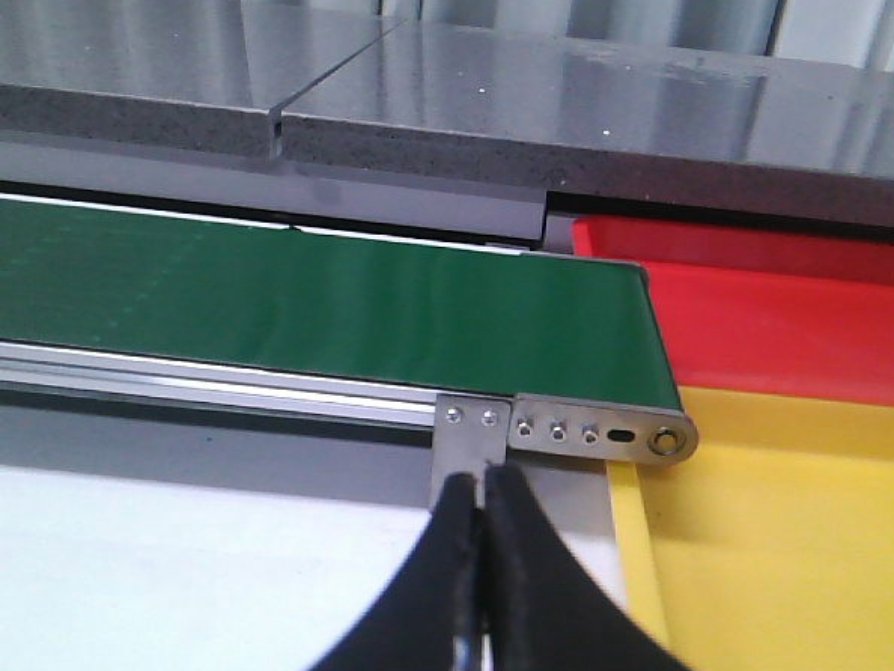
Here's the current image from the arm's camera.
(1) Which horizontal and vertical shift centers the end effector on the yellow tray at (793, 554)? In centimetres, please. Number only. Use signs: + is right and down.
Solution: (14.2, 14.9)
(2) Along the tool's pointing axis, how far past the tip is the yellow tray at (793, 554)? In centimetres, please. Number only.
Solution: 19.0
